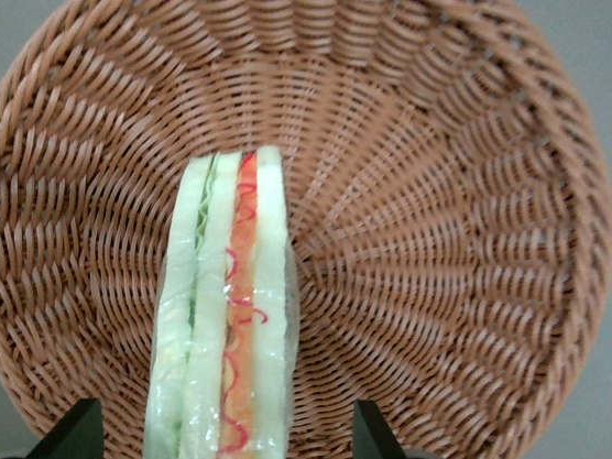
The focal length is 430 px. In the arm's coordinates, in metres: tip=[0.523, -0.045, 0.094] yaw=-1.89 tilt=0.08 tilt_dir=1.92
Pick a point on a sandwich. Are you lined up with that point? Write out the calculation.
Sandwich: at (225, 364)
Where the gripper would land: (231, 406)
Gap right in the image: about -0.001 m
Gap up in the image: about 0.021 m
Image right, in the arm's axes = (cos(yaw), sin(yaw)) = (cos(-1.89), sin(-1.89)) = (-0.314, -0.949)
Image up, in the arm's axes = (-sin(yaw), cos(yaw)) = (0.949, -0.314)
Move = gap right * image right + gap up * image up = -0.001 * (-0.314, -0.949) + 0.021 * (0.949, -0.314) = (0.020, -0.006) m
Target = tip + move = (0.523, -0.045) + (0.020, -0.006) = (0.543, -0.051) m
Length of the move = sqrt(0.020^2 + (-0.006)^2) = 0.021 m
Lined up (within 0.02 m)? 0.021 >= 0.02, so no
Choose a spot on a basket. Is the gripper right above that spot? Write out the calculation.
Basket: at (436, 220)
Where the gripper would land: (231, 406)
Gap right in the image: about 0.098 m
Gap up in the image: about 0.063 m
Image right, in the arm's axes = (cos(yaw), sin(yaw)) = (cos(-1.89), sin(-1.89)) = (-0.314, -0.949)
Image up, in the arm's axes = (-sin(yaw), cos(yaw)) = (0.949, -0.314)
Move = gap right * image right + gap up * image up = 0.098 * (-0.314, -0.949) + 0.063 * (0.949, -0.314) = (0.029, -0.113) m
Target = tip + move = (0.523, -0.045) + (0.029, -0.113) = (0.552, -0.158) m
Length of the move = sqrt(0.029^2 + (-0.113)^2) = 0.117 m
Lined up (within 0.02 m)? 0.117 >= 0.02, so no
